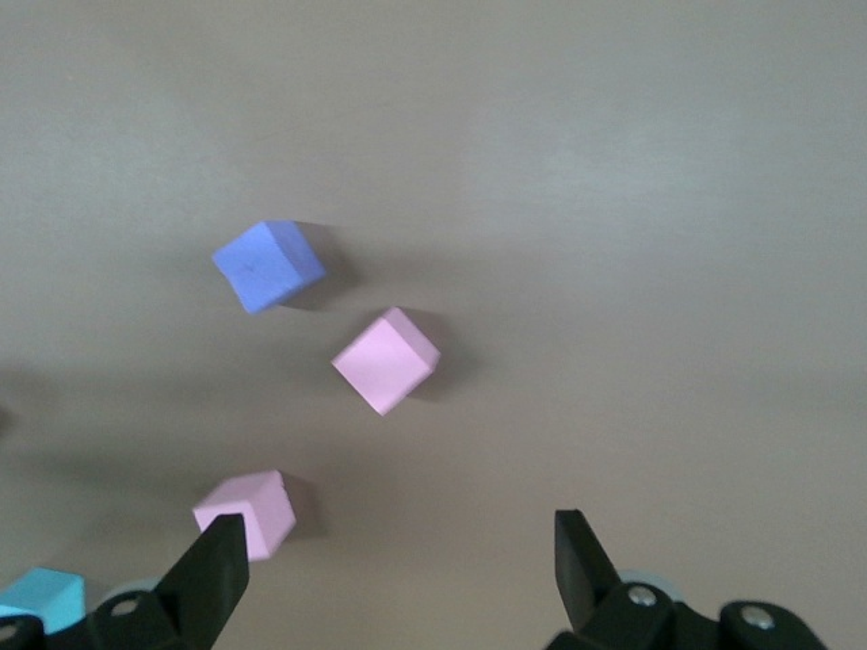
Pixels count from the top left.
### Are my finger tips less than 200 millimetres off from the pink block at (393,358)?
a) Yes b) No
b

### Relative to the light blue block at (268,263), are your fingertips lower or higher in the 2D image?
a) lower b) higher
a

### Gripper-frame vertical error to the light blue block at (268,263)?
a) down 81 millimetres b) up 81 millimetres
b

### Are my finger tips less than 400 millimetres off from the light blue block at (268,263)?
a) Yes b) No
a

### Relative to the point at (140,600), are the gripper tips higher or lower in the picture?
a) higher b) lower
a

